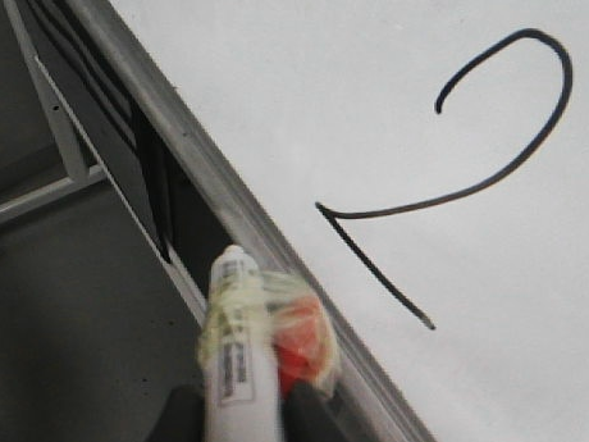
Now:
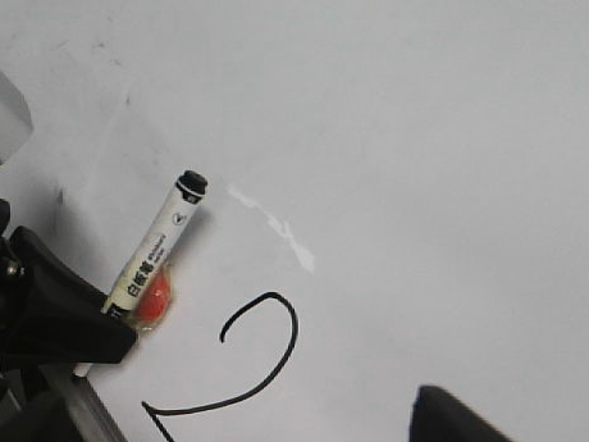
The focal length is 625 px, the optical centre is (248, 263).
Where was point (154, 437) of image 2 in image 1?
[334, 248]
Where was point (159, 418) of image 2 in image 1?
[341, 223]
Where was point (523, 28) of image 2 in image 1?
out of view
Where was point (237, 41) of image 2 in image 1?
out of view
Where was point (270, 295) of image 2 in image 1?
[523, 34]
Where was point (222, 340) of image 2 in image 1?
[438, 110]
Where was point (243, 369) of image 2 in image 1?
[474, 151]
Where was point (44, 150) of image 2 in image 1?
out of view
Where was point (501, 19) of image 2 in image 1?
out of view
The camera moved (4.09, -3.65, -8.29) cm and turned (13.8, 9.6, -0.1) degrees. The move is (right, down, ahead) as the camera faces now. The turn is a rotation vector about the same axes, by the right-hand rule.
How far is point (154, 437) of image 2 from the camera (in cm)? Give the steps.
Match in image 1: (334, 248)
Lens distortion: small
Without the rotation = (334, 248) rotated by (-13.8, -9.6, 0.1) degrees = (229, 401)
Parallax in x = 229 - 154 = 75 px
Pixels from centre = 229 - 248 = -19 px
Depth = (focal length * move right - pixels from centre * move ahead) / parallax = (625 * 4.09 - (-19) * (-8.29)) / 75 = (2556.25 - 157.51) / 75 = 2398.74 / 75 = 32.0 cm
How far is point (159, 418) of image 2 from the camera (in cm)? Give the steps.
Match in image 1: (341, 223)
Lens distortion: small
Without the rotation = (341, 223) rotated by (-13.8, -9.6, 0.1) degrees = (236, 375)
Parallax in x = 236 - 159 = 77 px
Pixels from centre = 236 - 248 = -12 px
Depth = (focal length * move right - pixels from centre * move ahead) / parallax = (625 * 4.09 - (-12) * (-8.29)) / 77 = (2556.25 - 99.48) / 77 = 2456.77 / 77 = 31.9 cm
